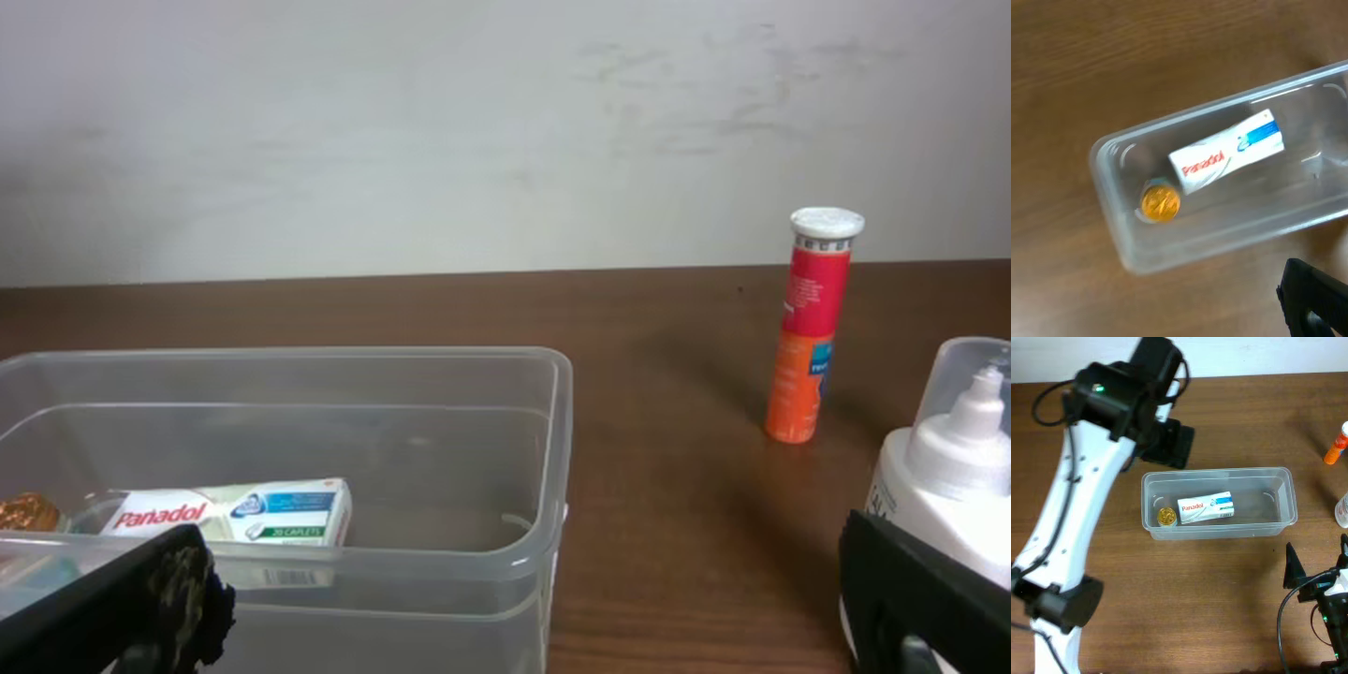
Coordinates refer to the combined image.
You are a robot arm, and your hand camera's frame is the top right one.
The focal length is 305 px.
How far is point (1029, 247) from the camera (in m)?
0.378
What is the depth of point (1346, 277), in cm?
38.3
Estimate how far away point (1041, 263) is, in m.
0.380
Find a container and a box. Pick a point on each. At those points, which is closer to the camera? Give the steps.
Container: pixel (1108, 191), depth ≈ 37.0 cm
Box: pixel (1226, 153), depth ≈ 32.7 cm
Comparison: 32.7 < 37.0
Closer to the camera: box
